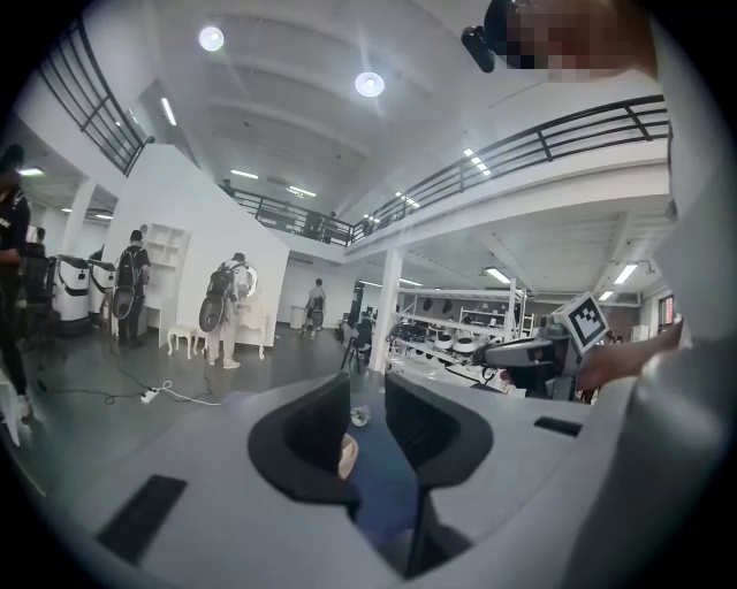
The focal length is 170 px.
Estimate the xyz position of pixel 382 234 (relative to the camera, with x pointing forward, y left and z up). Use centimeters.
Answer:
(358.9, -34.5, 120.9)

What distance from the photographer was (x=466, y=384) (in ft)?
6.96

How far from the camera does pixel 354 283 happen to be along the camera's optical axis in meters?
6.45

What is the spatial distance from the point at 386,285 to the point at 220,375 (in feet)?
9.88

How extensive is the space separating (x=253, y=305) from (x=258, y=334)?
1.842ft

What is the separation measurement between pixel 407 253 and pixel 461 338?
2607mm

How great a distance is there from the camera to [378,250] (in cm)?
382.4

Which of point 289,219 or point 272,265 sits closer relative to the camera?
point 272,265

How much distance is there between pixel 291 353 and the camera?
3251 millimetres

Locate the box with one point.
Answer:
(349, 457)

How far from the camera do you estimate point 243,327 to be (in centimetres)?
278.4

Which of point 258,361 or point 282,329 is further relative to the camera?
point 282,329

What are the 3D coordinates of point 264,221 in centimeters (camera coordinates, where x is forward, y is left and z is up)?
(453.5, 305.6, 206.7)

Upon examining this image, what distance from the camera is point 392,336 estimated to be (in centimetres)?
302.9

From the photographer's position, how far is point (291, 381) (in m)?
2.20

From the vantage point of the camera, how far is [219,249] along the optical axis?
2535mm

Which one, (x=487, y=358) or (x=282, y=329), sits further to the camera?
(x=282, y=329)

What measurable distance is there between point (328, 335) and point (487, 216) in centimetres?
523.9
